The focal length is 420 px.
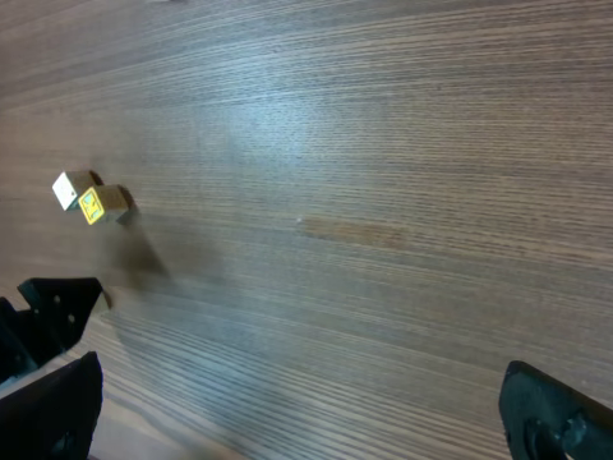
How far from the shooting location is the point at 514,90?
0.25 m

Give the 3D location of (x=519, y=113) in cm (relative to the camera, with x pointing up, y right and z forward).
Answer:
(7.0, 12.8, 25.0)

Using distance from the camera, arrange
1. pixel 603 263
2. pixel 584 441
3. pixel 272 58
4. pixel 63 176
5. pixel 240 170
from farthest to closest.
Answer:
pixel 63 176 > pixel 240 170 > pixel 272 58 > pixel 603 263 > pixel 584 441

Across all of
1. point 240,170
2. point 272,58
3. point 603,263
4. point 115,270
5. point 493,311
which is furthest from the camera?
point 115,270

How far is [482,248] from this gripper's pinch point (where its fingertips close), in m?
0.21

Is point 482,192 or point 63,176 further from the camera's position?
point 63,176

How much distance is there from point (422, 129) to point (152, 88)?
248 mm

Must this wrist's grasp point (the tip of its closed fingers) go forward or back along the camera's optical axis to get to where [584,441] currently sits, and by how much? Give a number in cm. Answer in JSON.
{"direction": "back", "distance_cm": 2.6}

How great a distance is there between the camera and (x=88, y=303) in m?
0.38

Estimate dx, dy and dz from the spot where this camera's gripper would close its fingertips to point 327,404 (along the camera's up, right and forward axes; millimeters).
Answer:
(-113, 19, 256)

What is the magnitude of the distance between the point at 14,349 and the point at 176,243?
0.15 m

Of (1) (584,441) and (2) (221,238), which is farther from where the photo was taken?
(2) (221,238)

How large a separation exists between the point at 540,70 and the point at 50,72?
46.4cm

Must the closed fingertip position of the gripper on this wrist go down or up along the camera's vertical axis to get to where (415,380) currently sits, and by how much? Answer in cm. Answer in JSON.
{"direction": "down", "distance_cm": 7.8}

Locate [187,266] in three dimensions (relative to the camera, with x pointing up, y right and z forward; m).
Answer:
(-0.035, -0.115, 0.396)

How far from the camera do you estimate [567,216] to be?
24.8 cm

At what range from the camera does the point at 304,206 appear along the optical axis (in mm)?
327

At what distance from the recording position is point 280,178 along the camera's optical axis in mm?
332

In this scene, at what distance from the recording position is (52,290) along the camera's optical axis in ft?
1.12

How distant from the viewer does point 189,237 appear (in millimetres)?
388

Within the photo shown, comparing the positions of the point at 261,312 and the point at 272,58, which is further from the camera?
the point at 261,312

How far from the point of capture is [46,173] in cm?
47.2

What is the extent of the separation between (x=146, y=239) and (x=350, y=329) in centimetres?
22.6

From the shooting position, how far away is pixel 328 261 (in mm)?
326

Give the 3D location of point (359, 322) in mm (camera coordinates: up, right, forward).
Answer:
(-72, 41, 323)

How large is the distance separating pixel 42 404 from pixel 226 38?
0.32 m

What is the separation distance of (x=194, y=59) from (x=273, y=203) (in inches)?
5.57
